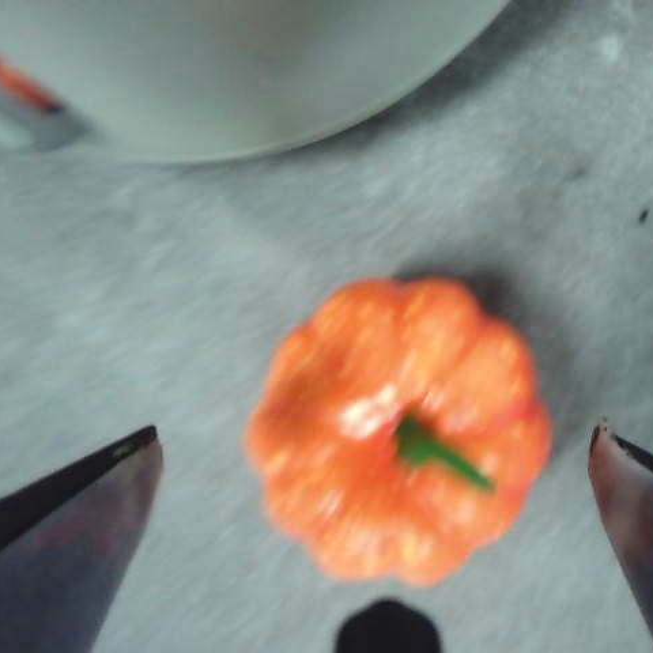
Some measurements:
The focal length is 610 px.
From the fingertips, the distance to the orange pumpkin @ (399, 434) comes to 1 inch.
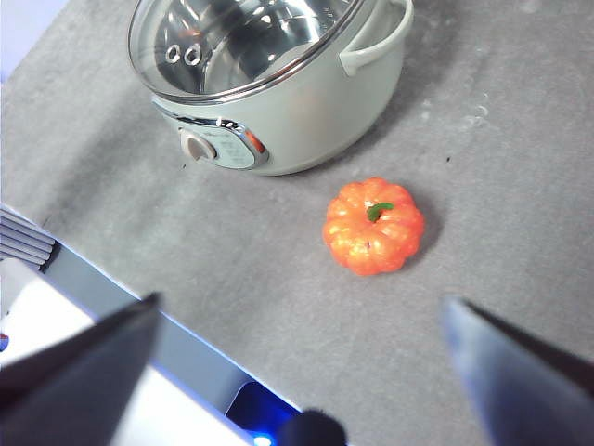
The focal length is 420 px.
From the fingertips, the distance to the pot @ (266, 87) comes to 9 inches.
